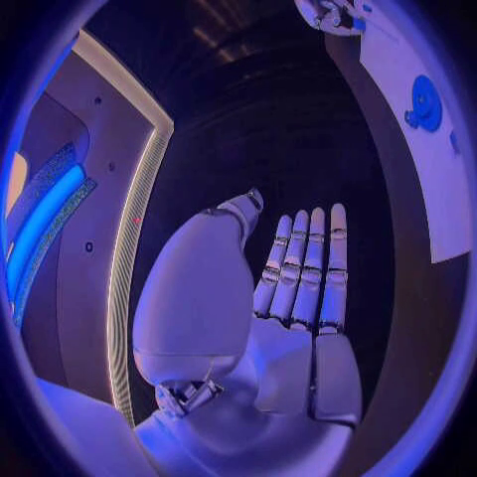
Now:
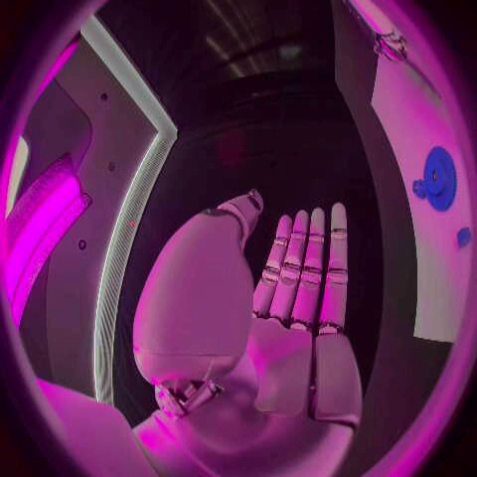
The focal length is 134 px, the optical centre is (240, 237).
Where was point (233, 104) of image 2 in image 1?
[226, 90]
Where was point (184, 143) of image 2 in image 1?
[181, 135]
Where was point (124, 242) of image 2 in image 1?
[130, 240]
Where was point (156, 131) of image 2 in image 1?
[153, 127]
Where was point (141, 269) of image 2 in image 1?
[149, 263]
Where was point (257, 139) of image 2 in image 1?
[254, 119]
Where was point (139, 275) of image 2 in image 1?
[147, 269]
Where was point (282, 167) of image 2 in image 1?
[281, 141]
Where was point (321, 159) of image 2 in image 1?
[319, 130]
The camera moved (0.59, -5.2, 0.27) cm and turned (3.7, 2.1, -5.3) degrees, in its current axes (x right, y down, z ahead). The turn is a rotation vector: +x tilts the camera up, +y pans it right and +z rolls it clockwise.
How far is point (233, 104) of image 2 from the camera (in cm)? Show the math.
Match in image 1: (226, 90)
Lens distortion: too large to triangulate
Depth by eye ≈ 113.7 cm
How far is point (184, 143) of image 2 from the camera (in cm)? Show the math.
Match in image 1: (181, 135)
Lens distortion: too large to triangulate
Depth by eye ≈ 121.8 cm
